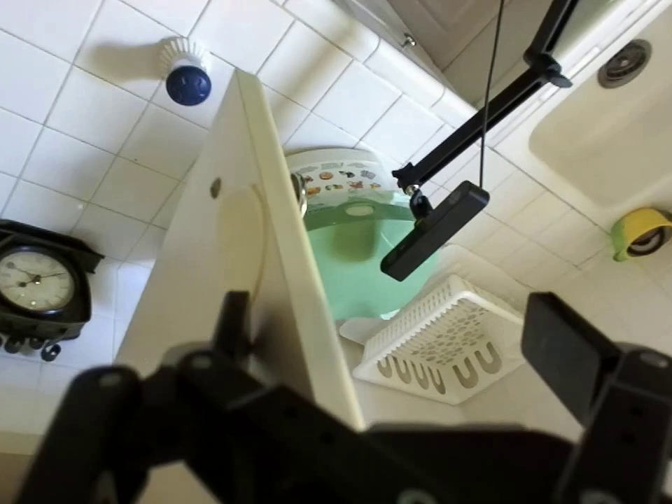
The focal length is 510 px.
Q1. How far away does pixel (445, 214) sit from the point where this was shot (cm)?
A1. 64.9 centimeters

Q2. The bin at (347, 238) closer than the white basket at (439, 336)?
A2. yep

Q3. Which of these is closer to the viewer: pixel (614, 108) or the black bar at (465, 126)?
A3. the black bar at (465, 126)

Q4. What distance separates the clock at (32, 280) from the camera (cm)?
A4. 78.7 centimeters

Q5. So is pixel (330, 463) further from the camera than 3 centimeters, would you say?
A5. yep

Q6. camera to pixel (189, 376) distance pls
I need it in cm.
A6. 10.7 centimeters

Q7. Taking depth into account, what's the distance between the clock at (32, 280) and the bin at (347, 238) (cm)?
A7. 50.8 centimeters

